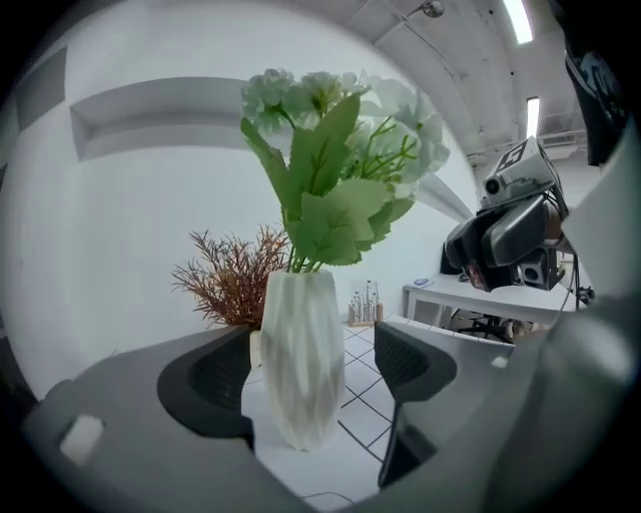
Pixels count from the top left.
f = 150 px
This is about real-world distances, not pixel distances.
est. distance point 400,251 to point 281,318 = 0.896 m.
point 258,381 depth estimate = 0.207 m.
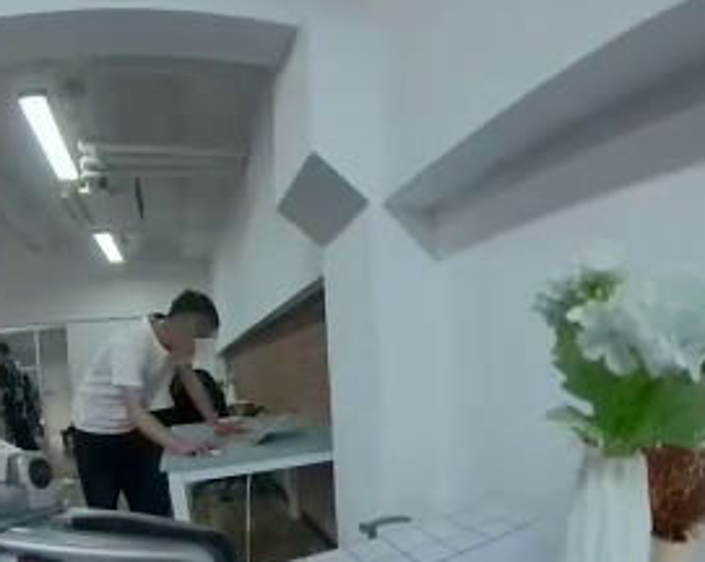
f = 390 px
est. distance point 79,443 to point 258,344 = 1.990 m.
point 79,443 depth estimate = 1.446 m.
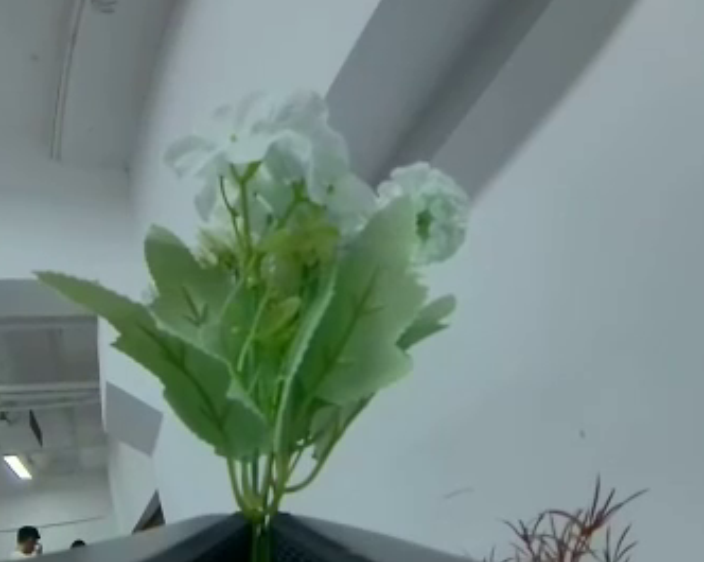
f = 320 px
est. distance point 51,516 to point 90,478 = 0.890 m.
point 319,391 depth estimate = 0.104 m.
